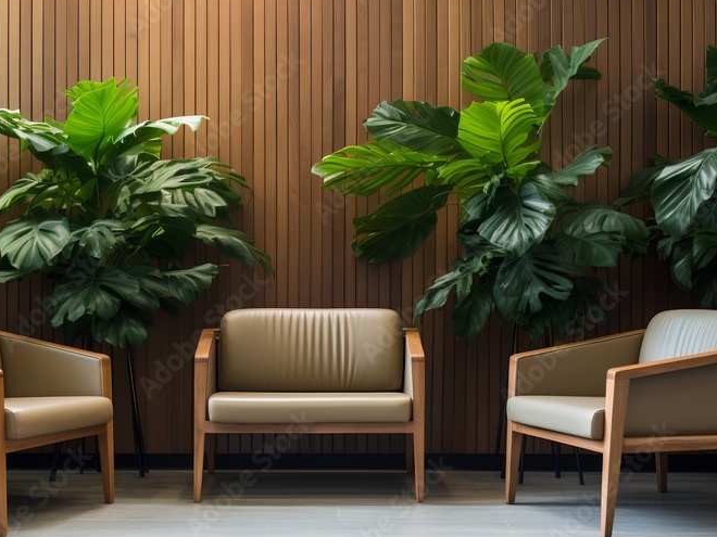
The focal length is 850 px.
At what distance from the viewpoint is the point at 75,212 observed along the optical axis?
4.28m

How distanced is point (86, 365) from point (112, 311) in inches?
10.6

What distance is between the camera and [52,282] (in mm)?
4509

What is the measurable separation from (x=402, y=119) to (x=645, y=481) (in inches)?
87.0

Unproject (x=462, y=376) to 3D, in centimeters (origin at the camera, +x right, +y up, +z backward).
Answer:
(56, -59, -467)

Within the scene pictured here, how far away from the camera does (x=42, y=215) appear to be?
4.10 m

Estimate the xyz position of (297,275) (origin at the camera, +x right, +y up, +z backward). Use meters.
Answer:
(-0.34, -0.04, -4.65)

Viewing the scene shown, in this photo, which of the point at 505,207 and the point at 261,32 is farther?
the point at 261,32

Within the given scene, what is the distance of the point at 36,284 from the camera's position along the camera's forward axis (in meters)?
4.52

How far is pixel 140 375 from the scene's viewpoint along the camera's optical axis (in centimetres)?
456

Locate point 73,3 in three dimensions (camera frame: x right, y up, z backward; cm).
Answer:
(-157, 146, -458)

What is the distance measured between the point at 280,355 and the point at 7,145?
1.92 metres

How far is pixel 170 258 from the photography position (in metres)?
4.32

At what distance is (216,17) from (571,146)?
2085 mm

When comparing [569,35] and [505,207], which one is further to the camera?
[569,35]

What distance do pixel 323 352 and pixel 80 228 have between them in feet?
4.42

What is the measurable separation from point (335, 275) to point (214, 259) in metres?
0.67

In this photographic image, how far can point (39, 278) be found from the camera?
452 centimetres

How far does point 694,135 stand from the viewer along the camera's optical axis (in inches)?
187

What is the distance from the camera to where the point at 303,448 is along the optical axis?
4.57m
